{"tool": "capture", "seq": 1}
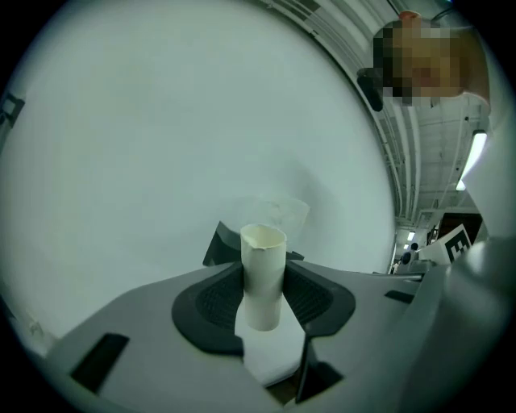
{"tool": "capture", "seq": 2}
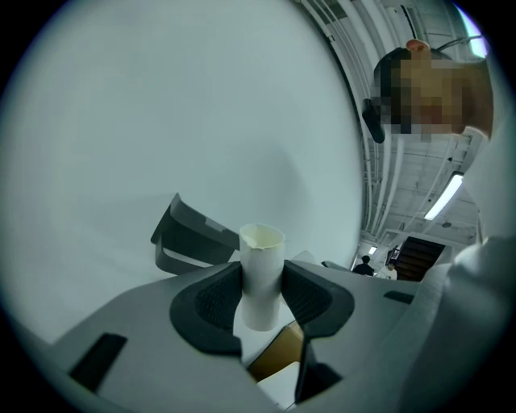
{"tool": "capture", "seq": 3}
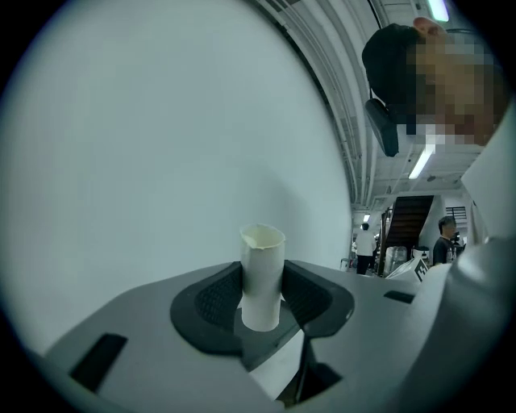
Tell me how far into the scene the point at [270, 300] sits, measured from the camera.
3.5 inches
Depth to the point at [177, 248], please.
4.8 inches
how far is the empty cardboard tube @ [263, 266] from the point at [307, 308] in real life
1.7 inches
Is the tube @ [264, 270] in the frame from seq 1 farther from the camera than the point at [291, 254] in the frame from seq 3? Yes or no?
no
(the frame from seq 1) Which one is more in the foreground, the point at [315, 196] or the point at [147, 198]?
the point at [147, 198]
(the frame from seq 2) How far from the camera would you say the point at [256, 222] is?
11.9 inches
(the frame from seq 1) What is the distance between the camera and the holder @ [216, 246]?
9.2 inches
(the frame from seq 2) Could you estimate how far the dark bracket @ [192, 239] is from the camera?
8.3 inches
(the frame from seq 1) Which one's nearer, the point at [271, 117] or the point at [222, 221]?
the point at [222, 221]
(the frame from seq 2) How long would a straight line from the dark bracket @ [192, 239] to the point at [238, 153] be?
7.6 inches
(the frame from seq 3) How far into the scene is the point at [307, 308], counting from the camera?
2.5 inches
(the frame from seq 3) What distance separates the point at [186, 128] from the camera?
4.9 inches
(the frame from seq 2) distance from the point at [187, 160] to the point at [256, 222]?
8.0 inches
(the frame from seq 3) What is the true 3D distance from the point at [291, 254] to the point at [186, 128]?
13.3 inches
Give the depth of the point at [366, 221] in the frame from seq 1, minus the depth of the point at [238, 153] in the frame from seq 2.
16.2 inches
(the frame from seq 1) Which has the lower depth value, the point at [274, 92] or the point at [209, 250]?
the point at [209, 250]
